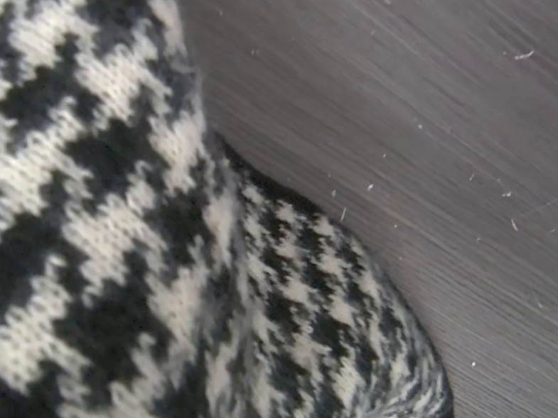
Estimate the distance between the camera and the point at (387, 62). 271 millimeters
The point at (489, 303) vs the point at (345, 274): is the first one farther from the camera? yep
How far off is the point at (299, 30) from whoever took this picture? 252 millimeters
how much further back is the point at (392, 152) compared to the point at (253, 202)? 37 millimeters
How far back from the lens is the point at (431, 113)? 283 millimeters
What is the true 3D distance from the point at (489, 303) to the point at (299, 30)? 181 millimeters
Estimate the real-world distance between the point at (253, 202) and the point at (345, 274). 56 millimeters
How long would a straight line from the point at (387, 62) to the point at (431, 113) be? 35 millimeters
